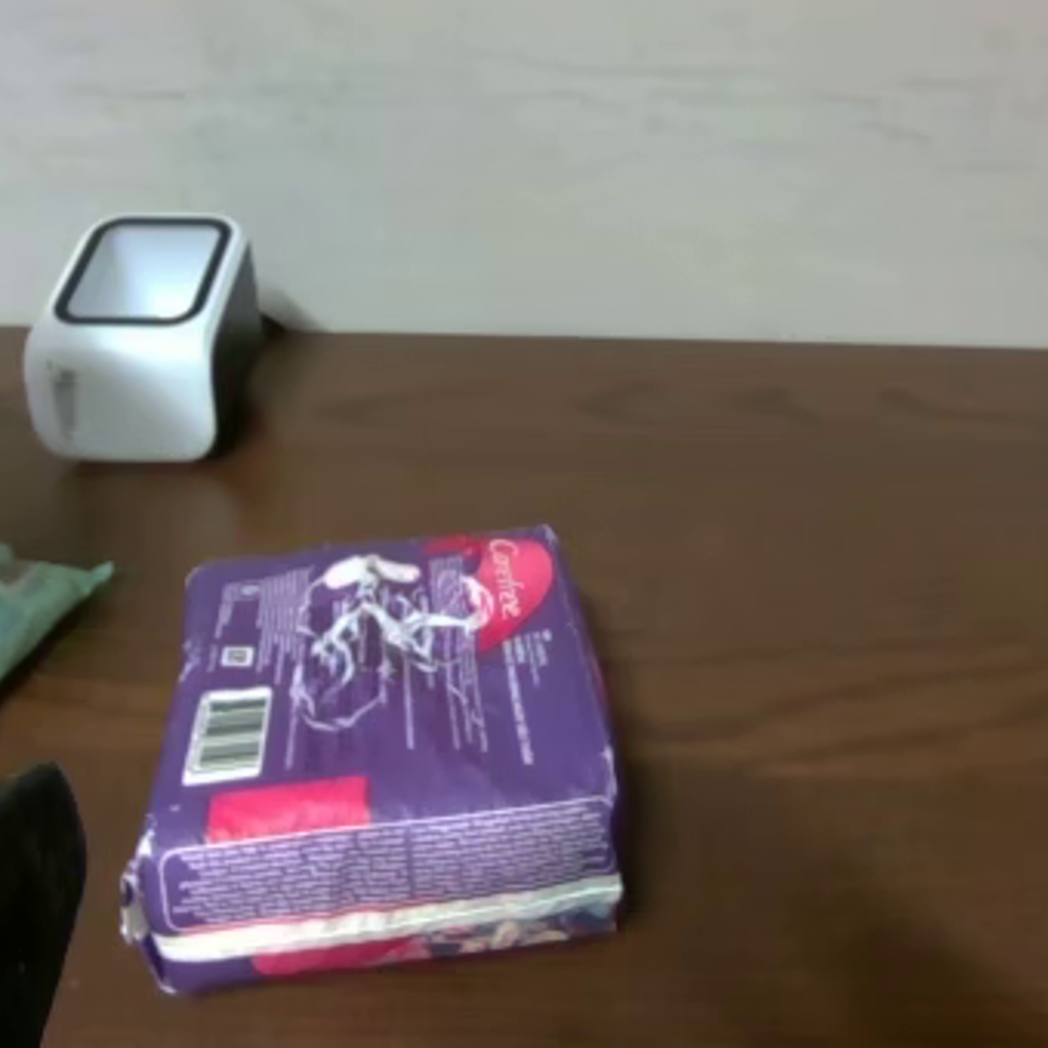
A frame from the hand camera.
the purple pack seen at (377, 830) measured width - 10.6 cm
